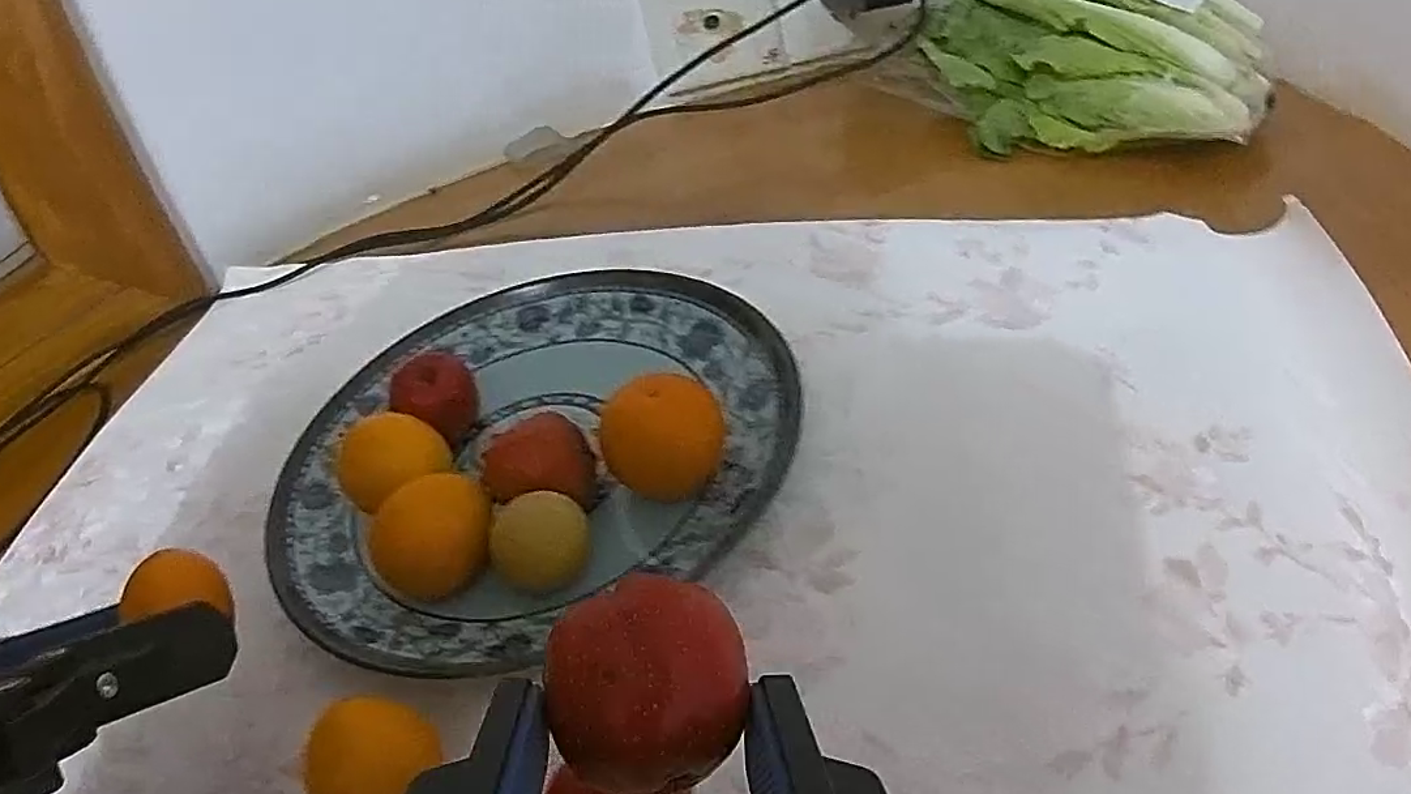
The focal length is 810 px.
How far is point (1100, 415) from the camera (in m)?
0.215
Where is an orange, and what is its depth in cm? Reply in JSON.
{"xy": [659, 426], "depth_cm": 21.1}
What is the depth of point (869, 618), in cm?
19.2
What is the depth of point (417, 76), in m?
0.438
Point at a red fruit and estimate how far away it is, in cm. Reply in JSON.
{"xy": [645, 662], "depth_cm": 11.0}
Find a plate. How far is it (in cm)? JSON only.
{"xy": [558, 344], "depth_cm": 29.6}
